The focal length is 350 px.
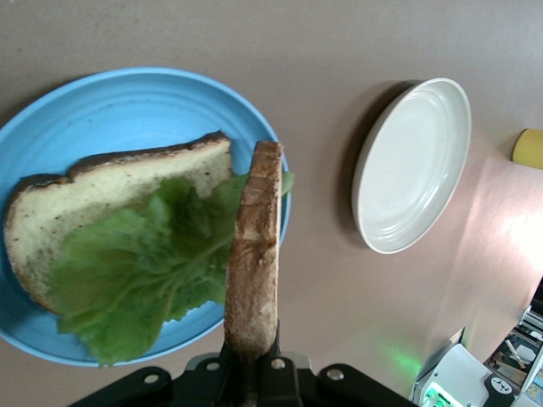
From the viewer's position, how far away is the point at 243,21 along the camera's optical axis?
0.753ft

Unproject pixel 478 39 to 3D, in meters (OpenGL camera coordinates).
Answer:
(0.243, 0.193, -0.401)

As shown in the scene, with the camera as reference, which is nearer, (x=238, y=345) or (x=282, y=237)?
(x=238, y=345)

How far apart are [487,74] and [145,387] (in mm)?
516

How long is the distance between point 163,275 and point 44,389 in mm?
125

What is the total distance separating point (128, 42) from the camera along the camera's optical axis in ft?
0.64

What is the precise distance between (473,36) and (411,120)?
13.3 centimetres

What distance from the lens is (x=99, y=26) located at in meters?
0.18

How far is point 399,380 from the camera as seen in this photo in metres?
0.67

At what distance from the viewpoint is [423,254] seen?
521mm

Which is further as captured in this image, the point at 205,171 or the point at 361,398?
the point at 205,171

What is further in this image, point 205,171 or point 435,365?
point 435,365

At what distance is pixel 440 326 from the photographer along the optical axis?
0.70 m

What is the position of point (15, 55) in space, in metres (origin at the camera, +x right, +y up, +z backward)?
(-0.124, 0.072, -0.169)

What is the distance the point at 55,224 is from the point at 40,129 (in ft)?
0.17

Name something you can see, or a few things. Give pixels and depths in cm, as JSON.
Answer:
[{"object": "ruffled lettuce leaf", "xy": [141, 267], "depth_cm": 20.5}, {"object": "bread slice", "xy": [104, 200], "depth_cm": 19.7}]

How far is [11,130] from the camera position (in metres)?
0.16

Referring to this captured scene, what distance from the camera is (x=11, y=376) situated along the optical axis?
22.0 centimetres
